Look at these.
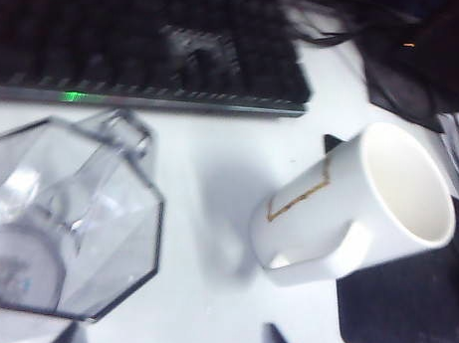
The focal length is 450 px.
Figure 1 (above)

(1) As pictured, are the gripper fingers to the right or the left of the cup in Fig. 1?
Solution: left
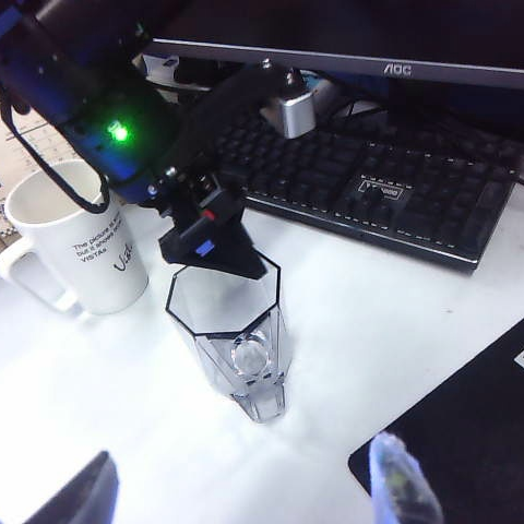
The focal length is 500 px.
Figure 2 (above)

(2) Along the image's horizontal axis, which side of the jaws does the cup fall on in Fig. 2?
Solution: left
